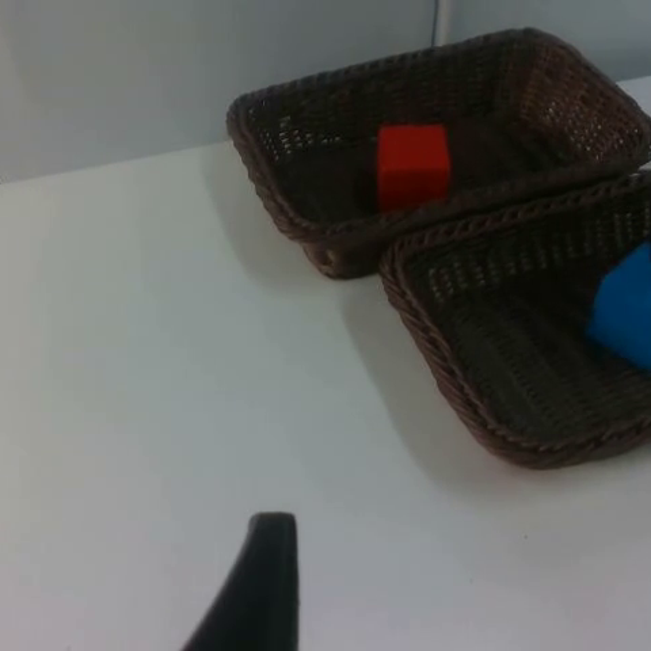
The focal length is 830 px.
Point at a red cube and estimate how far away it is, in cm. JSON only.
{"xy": [412, 149], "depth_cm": 61.1}
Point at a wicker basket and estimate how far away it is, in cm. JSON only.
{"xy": [539, 125], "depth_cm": 70.2}
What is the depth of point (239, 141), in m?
0.636
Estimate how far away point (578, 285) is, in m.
0.584
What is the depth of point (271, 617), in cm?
8.7
